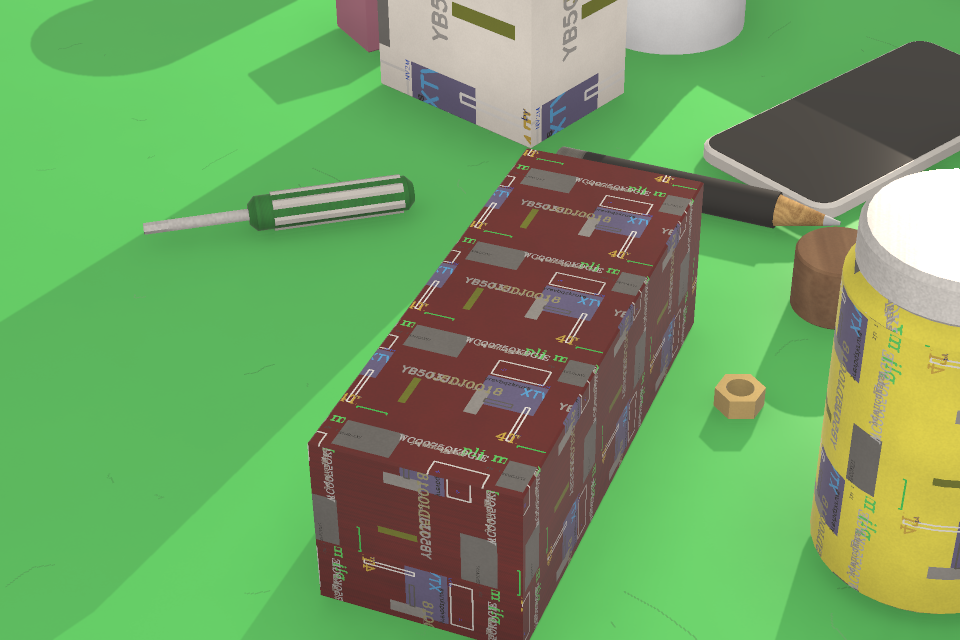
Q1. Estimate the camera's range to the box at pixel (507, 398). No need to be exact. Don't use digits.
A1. fifty-six centimetres

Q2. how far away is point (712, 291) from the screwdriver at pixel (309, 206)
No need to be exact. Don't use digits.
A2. seventeen centimetres

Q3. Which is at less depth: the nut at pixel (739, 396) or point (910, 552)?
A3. point (910, 552)

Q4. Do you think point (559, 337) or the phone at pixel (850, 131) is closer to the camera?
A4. point (559, 337)

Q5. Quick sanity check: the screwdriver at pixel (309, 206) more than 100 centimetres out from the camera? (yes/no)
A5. no

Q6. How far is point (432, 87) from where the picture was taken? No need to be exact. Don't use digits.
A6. eighty-three centimetres

